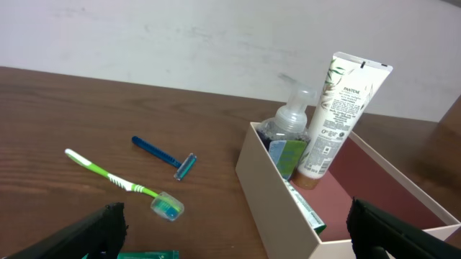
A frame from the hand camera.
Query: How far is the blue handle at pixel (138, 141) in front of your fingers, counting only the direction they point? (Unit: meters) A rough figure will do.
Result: Looking down the gripper's axis, the fingertips are behind the blue handle at pixel (138, 141) by 0.26 meters.
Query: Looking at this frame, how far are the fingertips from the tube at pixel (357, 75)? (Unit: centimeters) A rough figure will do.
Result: The straight-line distance between the gripper tips and the tube at pixel (357, 75) is 28 centimeters.
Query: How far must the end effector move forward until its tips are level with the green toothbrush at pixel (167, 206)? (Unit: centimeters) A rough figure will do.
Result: Depth-wise, along the approach, the green toothbrush at pixel (167, 206) lies in front of the fingers by 14 centimeters.
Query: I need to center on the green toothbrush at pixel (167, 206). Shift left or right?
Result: With respect to the fingers, the green toothbrush at pixel (167, 206) is located on the left.
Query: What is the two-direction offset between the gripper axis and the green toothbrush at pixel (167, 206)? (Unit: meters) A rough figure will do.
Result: To line the gripper up with the green toothbrush at pixel (167, 206) in its own frame, it should move 0.08 meters left and 0.13 meters down.
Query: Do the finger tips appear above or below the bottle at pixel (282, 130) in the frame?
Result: The finger tips appear below the bottle at pixel (282, 130) in the frame.
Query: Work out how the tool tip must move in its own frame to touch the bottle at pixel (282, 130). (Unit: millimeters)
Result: Measured from the fingertips in the tool frame, the bottle at pixel (282, 130) lies 66 millimeters right, 64 millimeters down and 206 millimeters forward.
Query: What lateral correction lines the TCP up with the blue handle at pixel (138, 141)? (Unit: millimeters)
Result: The lateral offset of the blue handle at pixel (138, 141) from the gripper fingertips is 150 millimeters left.
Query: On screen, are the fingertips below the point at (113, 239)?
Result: No.
